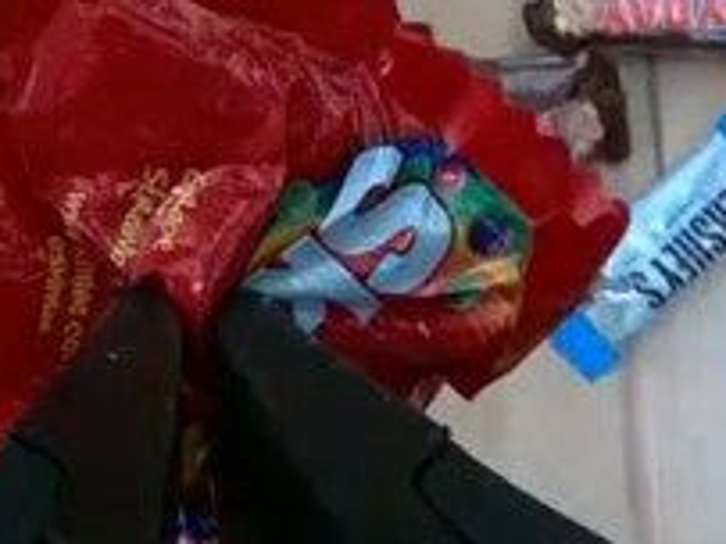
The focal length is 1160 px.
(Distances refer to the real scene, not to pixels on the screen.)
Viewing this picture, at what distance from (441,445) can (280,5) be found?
0.144 ft

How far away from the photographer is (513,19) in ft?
1.385

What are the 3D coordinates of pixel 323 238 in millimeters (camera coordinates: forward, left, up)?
(108, 4, 3)

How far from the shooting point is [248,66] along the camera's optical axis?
102 mm

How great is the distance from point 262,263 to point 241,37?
0.021m

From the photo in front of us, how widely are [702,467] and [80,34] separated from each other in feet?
1.073

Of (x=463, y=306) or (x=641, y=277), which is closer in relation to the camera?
(x=463, y=306)

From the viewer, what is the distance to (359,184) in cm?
10.7

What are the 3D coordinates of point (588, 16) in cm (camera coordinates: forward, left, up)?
(40.1, -7.2, 8.5)

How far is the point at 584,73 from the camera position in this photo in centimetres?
39.5

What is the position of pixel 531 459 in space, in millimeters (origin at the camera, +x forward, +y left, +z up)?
(395, -49, -58)

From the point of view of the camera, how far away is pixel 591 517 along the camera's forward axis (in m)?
0.391

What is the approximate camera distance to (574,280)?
0.377 ft

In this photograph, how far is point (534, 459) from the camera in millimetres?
394

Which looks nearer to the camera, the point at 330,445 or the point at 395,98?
the point at 330,445

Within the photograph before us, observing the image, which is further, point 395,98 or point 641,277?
point 641,277

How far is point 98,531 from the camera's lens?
0.063 metres

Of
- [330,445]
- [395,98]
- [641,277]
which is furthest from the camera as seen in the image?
[641,277]

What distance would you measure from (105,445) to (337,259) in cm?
4.0

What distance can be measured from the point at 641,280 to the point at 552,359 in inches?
1.46

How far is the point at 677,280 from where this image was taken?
0.392 metres

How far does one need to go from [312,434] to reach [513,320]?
4.1 cm

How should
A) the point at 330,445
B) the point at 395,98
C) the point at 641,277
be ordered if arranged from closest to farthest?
the point at 330,445, the point at 395,98, the point at 641,277
